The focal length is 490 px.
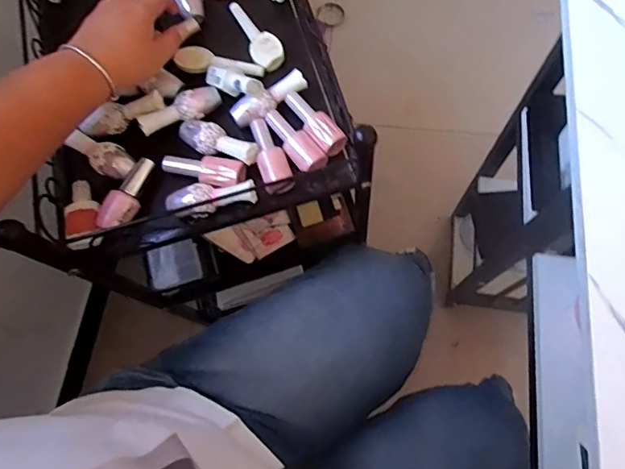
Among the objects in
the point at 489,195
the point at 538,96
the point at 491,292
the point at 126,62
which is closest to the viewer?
the point at 126,62

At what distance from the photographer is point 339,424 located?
1.981 ft

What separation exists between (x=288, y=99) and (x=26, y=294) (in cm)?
55.3

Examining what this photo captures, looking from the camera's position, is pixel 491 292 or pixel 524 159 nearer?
pixel 524 159

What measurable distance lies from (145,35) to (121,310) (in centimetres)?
89.6

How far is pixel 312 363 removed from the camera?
56.9 centimetres

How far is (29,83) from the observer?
0.436 meters

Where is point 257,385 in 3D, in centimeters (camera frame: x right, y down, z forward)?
(-5.4, 15.4, 54.2)

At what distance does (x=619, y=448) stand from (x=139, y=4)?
1.904ft

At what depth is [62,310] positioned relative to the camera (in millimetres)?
930

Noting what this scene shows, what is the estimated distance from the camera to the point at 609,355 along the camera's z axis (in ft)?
1.203

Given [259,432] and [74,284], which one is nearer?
[259,432]

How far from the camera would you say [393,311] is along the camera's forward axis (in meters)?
0.618

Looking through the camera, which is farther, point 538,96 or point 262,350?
point 538,96

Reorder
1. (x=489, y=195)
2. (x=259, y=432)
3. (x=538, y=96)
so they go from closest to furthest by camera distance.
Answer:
1. (x=259, y=432)
2. (x=538, y=96)
3. (x=489, y=195)

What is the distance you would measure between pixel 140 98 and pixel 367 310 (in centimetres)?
35.9

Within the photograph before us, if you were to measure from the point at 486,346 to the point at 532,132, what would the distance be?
575 mm

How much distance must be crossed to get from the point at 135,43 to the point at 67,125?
109 millimetres

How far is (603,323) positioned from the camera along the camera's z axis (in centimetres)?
37.3

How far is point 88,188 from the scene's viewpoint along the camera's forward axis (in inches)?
21.50

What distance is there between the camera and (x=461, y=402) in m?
0.666

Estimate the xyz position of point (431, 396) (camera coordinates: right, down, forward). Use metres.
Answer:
(0.169, 0.220, 0.694)

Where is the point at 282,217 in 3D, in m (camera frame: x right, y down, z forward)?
(-0.044, -0.030, 0.790)
